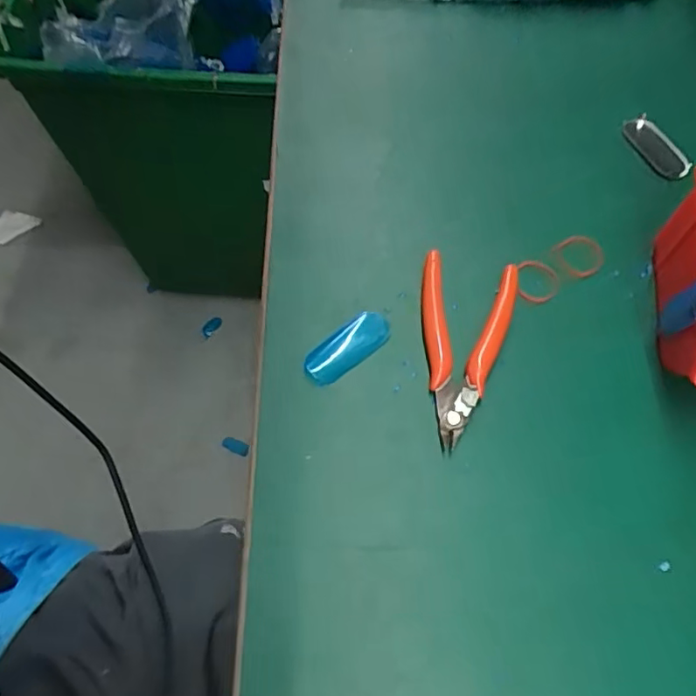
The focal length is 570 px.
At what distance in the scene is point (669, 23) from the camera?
0.43 metres

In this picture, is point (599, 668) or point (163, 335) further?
point (163, 335)

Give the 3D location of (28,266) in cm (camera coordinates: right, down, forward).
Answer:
(-73.4, -18.8, 130.3)

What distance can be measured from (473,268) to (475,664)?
224 millimetres

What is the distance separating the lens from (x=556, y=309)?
1.158 ft

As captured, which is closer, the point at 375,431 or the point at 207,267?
the point at 375,431

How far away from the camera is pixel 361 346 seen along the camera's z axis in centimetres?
34.1

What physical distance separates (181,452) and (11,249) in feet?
2.22

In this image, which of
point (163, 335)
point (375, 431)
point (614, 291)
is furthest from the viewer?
point (163, 335)

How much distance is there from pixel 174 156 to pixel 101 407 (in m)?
0.56

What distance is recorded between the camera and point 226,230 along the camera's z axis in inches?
36.07

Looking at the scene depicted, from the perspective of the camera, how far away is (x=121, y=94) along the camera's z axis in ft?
2.41

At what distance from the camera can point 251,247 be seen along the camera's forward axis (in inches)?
37.91

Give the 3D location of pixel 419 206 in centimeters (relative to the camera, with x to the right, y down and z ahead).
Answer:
(4.8, -9.6, 38.5)

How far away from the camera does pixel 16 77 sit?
72.2cm

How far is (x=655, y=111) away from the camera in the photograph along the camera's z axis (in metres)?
0.43

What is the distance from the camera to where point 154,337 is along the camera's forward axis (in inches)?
47.34

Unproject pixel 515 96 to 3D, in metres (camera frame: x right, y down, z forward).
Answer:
(0.130, -0.196, 0.441)

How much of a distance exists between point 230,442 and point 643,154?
2.925 ft

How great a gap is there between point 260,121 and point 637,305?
526mm

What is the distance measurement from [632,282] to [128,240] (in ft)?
3.14

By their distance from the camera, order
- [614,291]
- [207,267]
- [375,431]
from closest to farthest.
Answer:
[375,431]
[614,291]
[207,267]

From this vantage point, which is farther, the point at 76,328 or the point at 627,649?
the point at 76,328
